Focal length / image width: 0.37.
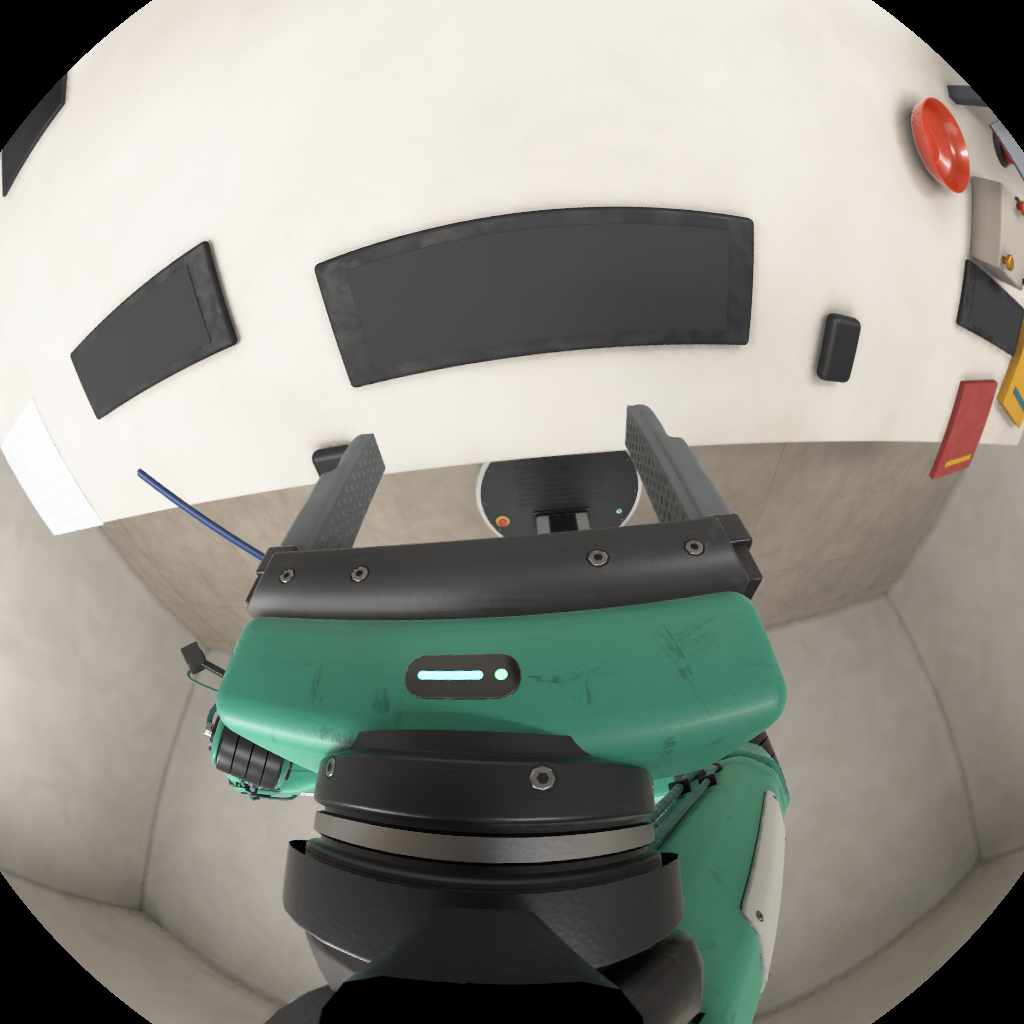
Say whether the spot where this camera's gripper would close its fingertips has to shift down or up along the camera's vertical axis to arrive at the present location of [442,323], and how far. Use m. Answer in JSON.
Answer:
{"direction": "up", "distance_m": 0.203}

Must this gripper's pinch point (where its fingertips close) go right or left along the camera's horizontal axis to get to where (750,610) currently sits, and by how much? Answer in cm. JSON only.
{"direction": "right", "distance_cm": 4.9}

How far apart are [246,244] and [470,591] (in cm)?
59.2

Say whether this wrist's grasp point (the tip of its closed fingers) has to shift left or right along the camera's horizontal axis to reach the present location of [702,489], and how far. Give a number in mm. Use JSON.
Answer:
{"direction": "right", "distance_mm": 63}

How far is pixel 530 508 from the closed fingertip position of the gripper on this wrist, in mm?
1143

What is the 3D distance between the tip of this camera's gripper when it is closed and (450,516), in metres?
1.550

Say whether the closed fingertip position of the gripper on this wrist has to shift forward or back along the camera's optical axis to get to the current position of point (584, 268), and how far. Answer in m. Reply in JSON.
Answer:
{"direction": "forward", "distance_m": 0.220}

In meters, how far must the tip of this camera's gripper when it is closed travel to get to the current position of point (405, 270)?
0.360

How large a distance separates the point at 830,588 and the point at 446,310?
10.848ft

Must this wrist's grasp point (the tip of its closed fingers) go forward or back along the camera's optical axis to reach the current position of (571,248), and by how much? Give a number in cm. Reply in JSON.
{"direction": "forward", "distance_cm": 20.4}

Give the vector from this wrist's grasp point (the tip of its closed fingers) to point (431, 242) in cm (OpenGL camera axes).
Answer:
(-9.0, 28.6, -19.9)

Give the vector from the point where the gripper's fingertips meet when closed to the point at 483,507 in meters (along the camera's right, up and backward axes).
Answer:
(-0.093, -0.018, -1.137)

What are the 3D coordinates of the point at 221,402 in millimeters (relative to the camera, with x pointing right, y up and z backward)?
(-500, 188, -495)

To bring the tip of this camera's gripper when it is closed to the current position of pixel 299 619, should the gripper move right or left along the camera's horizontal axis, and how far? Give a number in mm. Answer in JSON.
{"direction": "left", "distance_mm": 40}

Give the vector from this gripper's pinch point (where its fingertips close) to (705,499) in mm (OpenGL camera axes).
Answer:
(62, -30, 62)

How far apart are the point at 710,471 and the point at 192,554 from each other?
3117 mm

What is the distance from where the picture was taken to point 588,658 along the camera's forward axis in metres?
0.056

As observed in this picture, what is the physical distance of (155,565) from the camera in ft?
6.629

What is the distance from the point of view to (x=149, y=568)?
205.4 cm

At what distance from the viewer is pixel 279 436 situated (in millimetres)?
548
